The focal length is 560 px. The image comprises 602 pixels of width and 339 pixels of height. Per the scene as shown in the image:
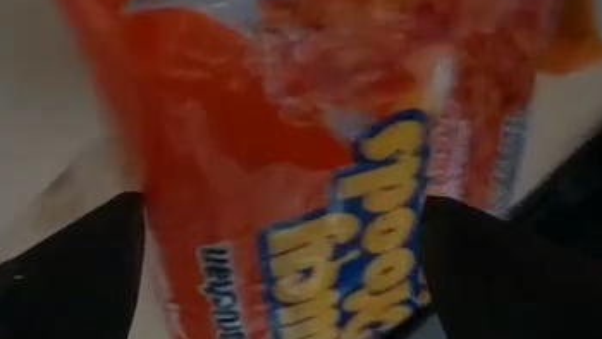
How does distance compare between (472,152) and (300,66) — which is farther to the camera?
(472,152)

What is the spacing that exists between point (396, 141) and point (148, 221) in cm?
5.4

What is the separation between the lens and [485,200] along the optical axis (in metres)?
0.15

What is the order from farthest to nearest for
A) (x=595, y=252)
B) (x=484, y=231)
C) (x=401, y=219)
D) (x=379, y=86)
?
(x=595, y=252)
(x=401, y=219)
(x=379, y=86)
(x=484, y=231)

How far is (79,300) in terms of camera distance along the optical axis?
7.1cm

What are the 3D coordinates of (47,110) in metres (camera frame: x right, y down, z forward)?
(-0.063, -0.014, 0.132)

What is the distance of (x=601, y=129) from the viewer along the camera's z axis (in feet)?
0.74

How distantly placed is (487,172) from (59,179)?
0.11m

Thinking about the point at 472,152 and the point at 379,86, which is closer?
the point at 379,86

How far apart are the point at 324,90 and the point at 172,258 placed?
0.05 meters

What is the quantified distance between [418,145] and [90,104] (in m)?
0.08

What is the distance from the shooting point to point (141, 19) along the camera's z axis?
0.09 m

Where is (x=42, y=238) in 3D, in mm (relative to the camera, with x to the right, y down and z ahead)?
(-73, 20, 152)

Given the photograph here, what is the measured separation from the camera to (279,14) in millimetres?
96

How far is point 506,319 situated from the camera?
0.269 feet

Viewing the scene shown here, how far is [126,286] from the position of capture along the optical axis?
0.301 feet

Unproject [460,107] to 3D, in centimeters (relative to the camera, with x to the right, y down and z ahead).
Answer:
(3.5, -1.4, 12.6)

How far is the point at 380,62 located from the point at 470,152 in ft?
0.13

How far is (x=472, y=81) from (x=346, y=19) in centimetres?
3.8

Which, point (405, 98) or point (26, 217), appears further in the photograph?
point (26, 217)

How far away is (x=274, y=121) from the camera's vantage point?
0.339 ft

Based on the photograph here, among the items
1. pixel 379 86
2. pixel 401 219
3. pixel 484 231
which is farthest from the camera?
pixel 401 219

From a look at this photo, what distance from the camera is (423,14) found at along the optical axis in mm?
110
